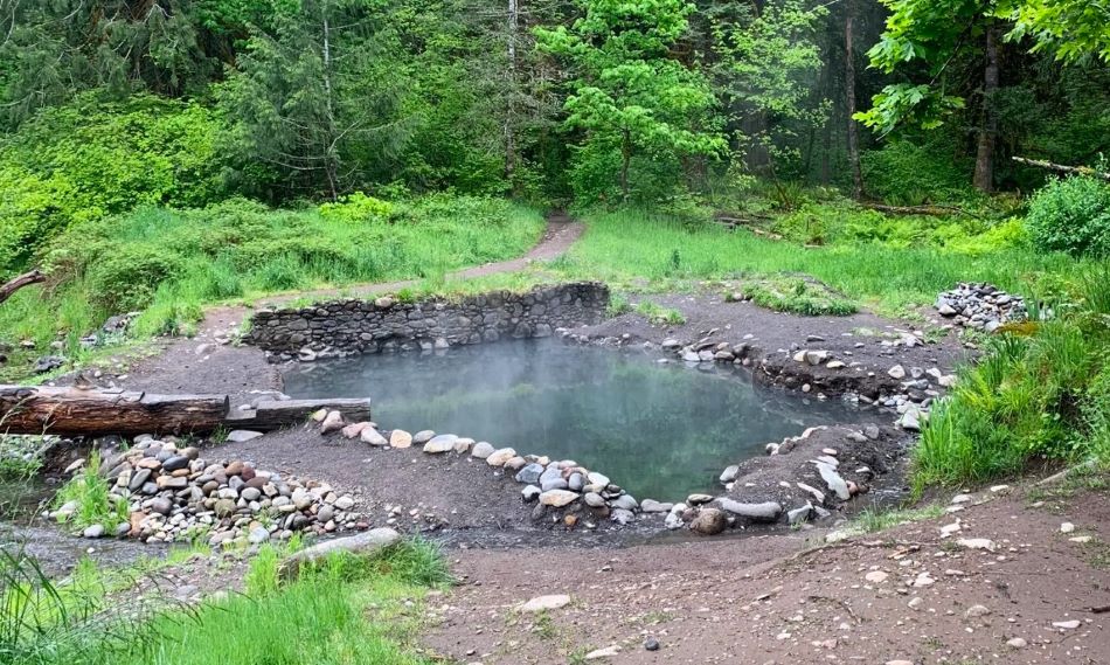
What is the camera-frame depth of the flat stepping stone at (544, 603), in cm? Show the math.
Opposite edges: (518, 608), (571, 600)
Real size across the view ≈ 29.5 cm
Size in pixels = √((571 − 518)² + (608 − 600)²) = 54 px
Focal length ≈ 780 px
Depth = focal length × real size ÷ size in pixels = 780 × 29.5 ÷ 54 = 426.1 cm
